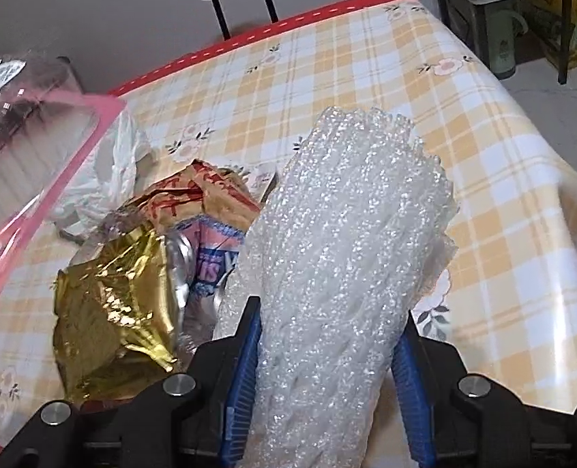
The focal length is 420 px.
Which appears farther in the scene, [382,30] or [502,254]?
[382,30]

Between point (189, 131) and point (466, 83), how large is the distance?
0.344 m

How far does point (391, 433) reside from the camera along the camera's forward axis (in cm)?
23.9

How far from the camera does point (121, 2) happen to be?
1245 millimetres

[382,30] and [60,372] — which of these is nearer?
[60,372]

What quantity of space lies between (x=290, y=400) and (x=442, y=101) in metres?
0.331

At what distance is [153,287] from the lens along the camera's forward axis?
10.10 inches

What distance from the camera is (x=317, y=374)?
10.3 centimetres

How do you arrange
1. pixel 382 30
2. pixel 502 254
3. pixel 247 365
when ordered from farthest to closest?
pixel 382 30
pixel 502 254
pixel 247 365

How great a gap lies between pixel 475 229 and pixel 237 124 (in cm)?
31.9

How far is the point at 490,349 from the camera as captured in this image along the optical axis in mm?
228

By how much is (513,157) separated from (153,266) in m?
0.263

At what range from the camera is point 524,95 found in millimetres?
1255

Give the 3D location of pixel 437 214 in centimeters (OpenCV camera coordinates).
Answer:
(4.4, -0.5, 11.9)

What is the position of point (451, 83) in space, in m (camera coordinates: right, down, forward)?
(0.151, -0.140, 0.355)

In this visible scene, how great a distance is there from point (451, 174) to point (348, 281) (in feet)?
0.778

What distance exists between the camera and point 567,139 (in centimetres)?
109.7

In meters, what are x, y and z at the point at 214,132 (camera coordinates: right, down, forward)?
(-0.092, -0.123, 0.499)

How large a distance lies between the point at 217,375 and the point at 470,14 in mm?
1326

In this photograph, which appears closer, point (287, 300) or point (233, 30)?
point (287, 300)

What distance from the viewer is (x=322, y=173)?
125 millimetres

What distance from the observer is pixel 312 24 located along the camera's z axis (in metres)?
0.567

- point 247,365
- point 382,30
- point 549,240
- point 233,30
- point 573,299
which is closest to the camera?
point 247,365
